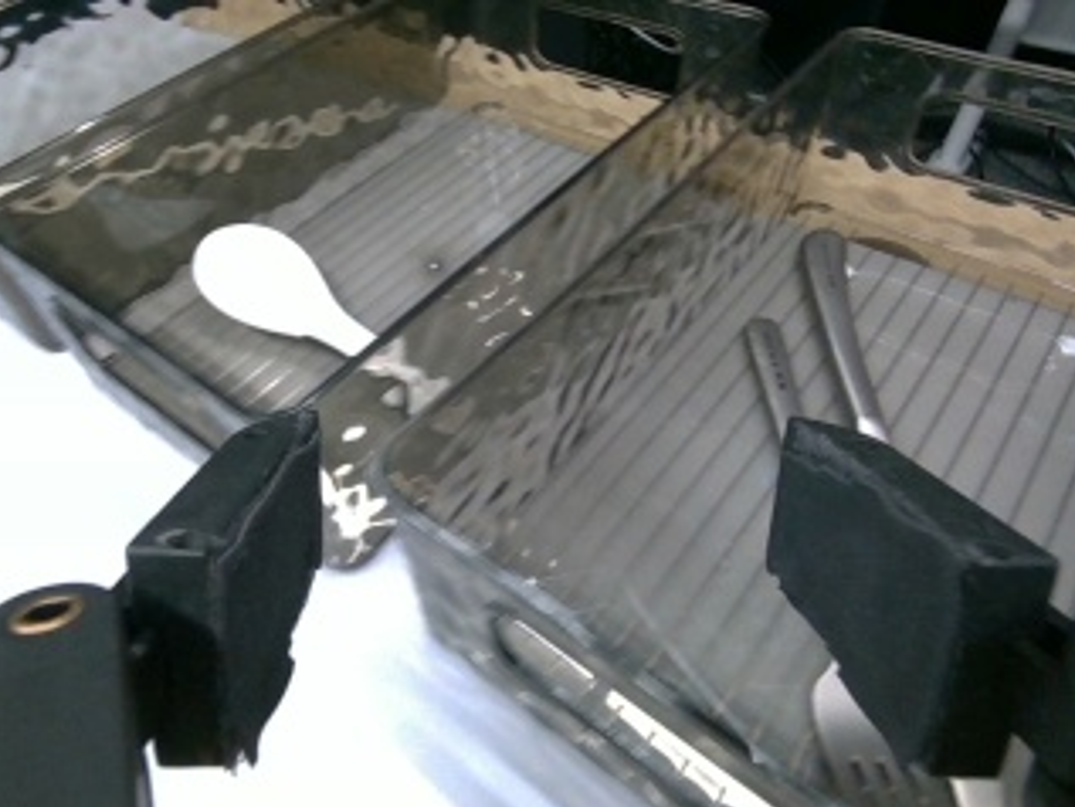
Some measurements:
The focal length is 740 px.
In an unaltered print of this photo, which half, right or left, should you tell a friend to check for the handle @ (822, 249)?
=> right
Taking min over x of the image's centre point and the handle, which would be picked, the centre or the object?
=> the centre
